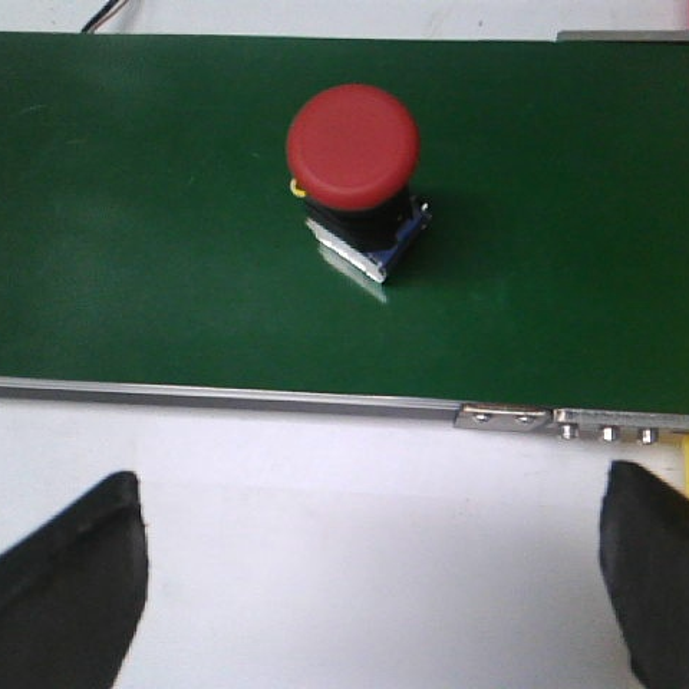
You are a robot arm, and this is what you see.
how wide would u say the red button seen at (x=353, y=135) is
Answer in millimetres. roughly 38 mm
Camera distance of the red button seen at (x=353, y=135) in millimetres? roughly 202 mm
